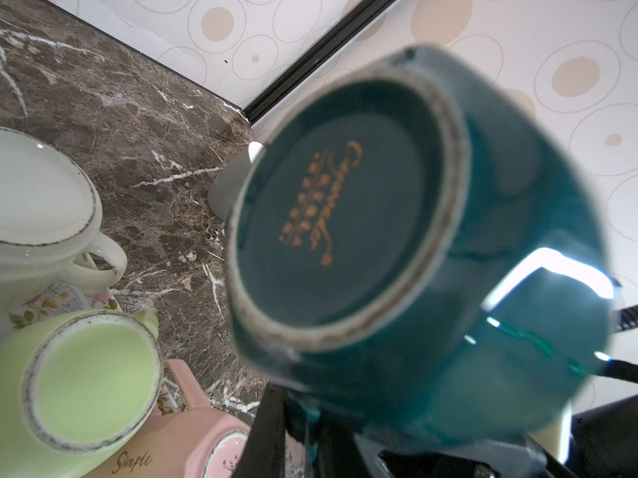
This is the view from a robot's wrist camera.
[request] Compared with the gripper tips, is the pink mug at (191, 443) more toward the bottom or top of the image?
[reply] Bottom.
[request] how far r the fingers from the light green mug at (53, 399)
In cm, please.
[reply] 10.0cm.
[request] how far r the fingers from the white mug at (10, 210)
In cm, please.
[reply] 16.8cm.
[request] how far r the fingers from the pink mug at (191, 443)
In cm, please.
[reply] 9.2cm.
